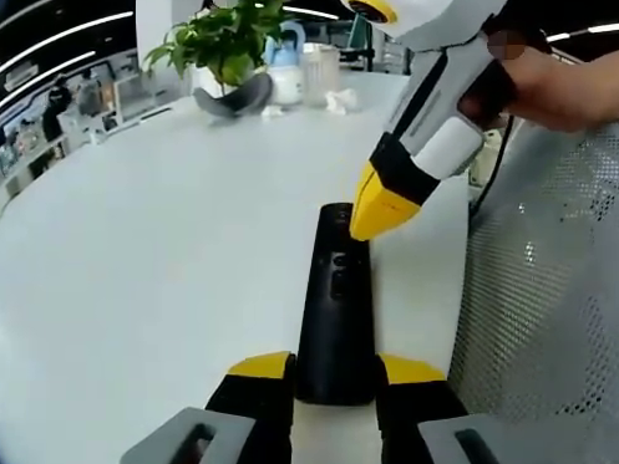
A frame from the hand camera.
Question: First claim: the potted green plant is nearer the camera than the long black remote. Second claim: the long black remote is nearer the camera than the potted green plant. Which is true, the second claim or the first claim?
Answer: the second claim

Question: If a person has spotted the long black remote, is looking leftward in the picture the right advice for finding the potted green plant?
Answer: yes

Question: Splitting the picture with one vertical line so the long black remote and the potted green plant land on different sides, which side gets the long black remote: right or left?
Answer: right

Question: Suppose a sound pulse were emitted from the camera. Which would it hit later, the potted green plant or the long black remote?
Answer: the potted green plant

